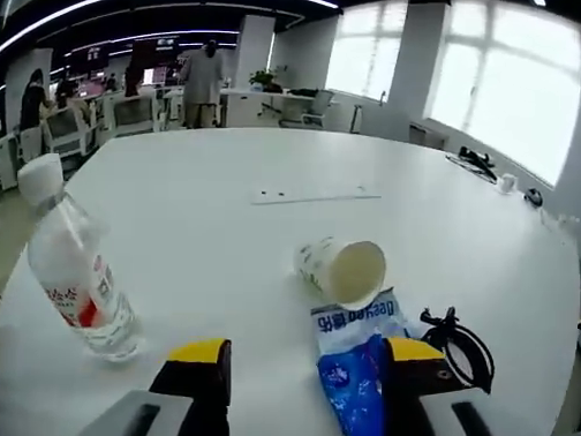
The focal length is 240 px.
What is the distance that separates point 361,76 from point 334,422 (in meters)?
4.223

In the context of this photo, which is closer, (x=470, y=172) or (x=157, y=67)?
(x=470, y=172)

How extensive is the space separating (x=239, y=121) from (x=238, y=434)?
3.202 m

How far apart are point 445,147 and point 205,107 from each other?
2673 mm

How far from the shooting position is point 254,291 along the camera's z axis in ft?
0.839

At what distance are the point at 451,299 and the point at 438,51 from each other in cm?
303.6

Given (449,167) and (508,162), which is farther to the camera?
(508,162)

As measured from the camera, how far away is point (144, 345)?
17.6 centimetres

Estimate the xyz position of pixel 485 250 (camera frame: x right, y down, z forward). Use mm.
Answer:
(416, 63, 394)

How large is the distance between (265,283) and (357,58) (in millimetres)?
4296

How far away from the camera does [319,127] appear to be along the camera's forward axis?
2958 millimetres

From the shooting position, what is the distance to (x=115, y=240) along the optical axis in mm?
287

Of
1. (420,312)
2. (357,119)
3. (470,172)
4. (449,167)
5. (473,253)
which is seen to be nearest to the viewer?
(420,312)

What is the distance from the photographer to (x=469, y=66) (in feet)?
5.560

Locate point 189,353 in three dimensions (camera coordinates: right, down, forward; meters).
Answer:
(-0.044, 0.056, 0.086)

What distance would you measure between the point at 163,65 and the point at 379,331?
3319 mm

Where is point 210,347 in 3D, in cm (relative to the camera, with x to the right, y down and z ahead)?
(-3.6, 5.6, 9.2)

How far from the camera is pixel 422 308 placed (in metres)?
0.256

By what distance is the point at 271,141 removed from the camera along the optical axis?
0.776 metres

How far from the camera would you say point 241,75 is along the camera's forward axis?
4.899 m

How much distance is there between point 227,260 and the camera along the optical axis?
0.292 meters

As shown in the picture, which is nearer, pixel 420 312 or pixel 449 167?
pixel 420 312

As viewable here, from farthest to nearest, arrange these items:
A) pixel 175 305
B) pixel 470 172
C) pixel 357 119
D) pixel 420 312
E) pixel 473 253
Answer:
1. pixel 357 119
2. pixel 470 172
3. pixel 473 253
4. pixel 420 312
5. pixel 175 305
